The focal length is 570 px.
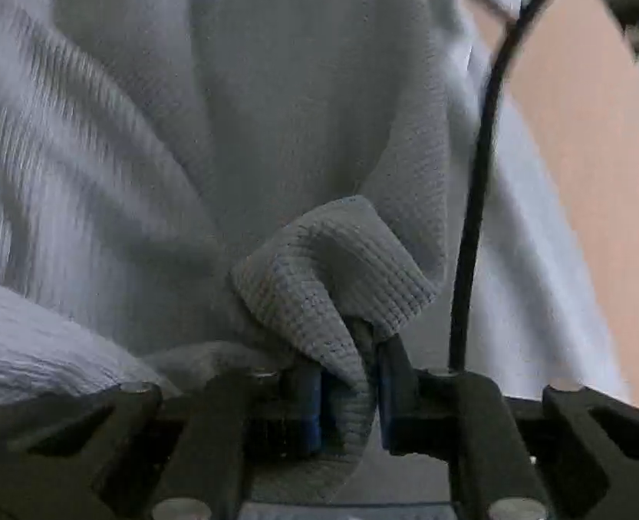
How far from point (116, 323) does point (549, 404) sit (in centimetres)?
10.8

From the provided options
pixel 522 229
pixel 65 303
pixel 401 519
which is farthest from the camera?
pixel 522 229

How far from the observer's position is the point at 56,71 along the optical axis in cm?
15.8

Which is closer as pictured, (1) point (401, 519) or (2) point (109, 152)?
(1) point (401, 519)

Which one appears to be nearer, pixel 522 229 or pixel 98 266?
pixel 98 266

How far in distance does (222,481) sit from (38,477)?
1.04 inches

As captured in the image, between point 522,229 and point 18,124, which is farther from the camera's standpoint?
point 522,229

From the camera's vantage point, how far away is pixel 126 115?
6.31 inches

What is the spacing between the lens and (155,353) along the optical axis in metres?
0.14

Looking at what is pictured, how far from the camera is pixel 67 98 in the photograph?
0.16 m

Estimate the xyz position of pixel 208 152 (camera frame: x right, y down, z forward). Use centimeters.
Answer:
(-3.7, -3.6, 18.7)

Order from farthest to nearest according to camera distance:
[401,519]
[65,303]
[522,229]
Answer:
[522,229] > [65,303] > [401,519]

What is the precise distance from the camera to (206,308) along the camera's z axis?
0.16 m

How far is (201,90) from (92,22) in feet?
0.16

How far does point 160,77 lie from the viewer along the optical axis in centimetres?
18.4

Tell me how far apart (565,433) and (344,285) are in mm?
65

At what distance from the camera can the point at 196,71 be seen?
0.20 metres

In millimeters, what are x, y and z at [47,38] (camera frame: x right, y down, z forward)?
(-89, -71, 161)

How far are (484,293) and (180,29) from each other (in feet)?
0.55

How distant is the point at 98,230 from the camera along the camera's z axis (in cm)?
14.9

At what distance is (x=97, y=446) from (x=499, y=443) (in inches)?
2.28

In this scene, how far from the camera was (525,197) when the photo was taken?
0.946 ft

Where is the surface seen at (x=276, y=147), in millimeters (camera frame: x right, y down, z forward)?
(-14, -37, 188)
